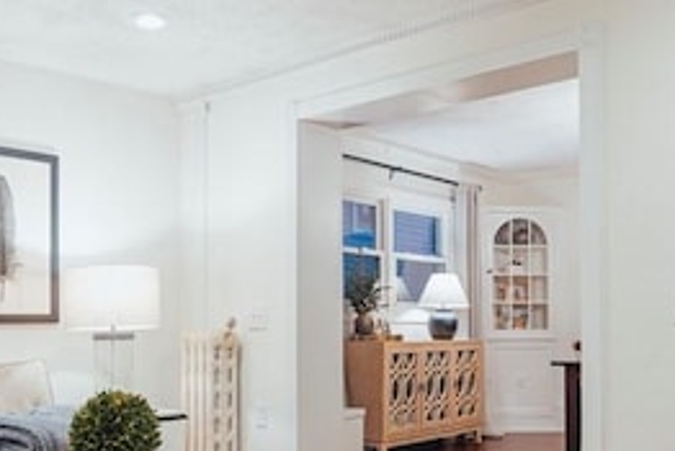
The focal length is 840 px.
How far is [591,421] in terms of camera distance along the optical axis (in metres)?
3.20

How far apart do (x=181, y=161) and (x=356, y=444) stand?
1993 millimetres

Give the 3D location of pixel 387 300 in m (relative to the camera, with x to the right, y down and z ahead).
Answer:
(0.42, 0.64, 6.93)

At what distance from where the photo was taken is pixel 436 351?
21.4 ft

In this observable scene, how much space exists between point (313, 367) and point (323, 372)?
91mm

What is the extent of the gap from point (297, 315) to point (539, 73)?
170 cm

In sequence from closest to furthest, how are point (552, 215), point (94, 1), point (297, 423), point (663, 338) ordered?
point (663, 338) → point (94, 1) → point (297, 423) → point (552, 215)

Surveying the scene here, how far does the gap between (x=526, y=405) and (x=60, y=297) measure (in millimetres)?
4759

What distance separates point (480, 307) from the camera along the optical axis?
7.75m

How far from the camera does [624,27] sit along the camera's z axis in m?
3.32

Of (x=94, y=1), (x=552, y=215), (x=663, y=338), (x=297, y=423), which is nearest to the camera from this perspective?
(x=663, y=338)

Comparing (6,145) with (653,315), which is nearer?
(653,315)

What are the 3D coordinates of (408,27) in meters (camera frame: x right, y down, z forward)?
(0.32, -0.89, 3.97)

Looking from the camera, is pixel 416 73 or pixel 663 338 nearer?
pixel 663 338

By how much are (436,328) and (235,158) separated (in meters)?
2.70

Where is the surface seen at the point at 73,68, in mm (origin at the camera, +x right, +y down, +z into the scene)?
(-1404, -816, 4575)

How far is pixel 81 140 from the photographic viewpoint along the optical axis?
15.4 ft

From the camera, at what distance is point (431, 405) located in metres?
6.41

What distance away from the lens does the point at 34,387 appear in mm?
3902

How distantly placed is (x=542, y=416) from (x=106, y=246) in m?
4.68

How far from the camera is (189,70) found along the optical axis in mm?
4599

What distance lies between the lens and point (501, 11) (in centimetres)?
368

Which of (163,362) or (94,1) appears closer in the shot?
(94,1)
